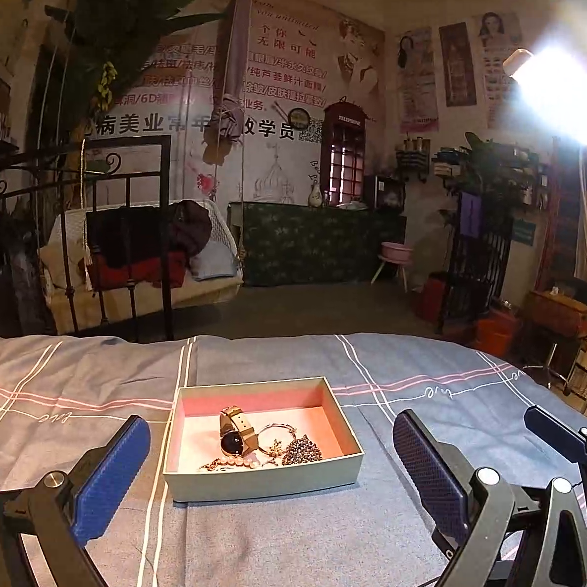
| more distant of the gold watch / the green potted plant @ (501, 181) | green potted plant |
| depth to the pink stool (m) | 2.74 |
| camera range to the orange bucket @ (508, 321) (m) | 1.78 |
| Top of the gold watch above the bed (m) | 0.05 |
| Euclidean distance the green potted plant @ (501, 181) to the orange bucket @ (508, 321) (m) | 1.23 |
